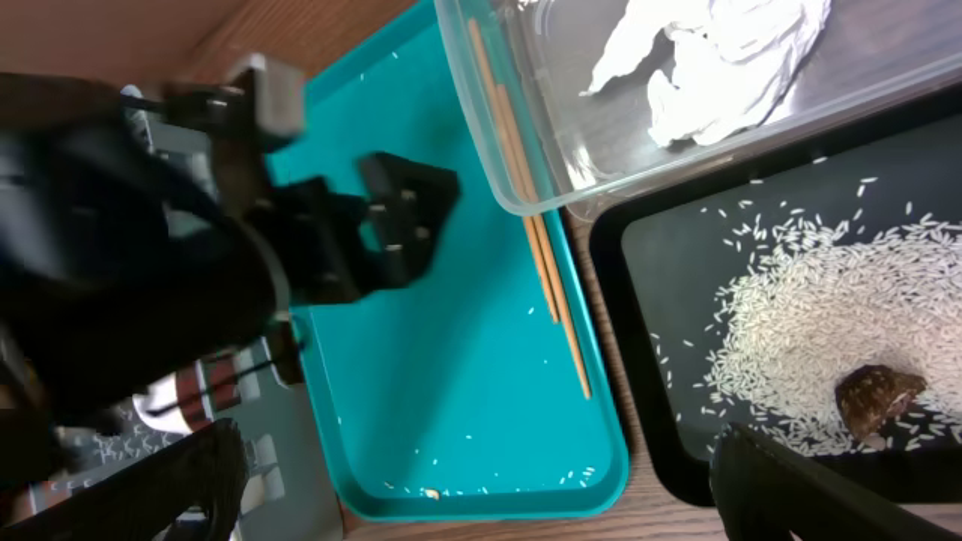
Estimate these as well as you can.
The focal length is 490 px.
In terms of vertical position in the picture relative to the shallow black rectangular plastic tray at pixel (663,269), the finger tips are further down.
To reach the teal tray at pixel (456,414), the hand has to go left.
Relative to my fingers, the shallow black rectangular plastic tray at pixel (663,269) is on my right.
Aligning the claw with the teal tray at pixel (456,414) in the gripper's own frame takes 2 cm to the left and 21 cm down.
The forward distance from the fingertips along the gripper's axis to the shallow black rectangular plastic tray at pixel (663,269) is 22 cm.
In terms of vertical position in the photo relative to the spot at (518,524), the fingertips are further up.
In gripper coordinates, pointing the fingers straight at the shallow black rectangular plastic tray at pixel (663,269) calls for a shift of 12 cm to the right and 6 cm down.
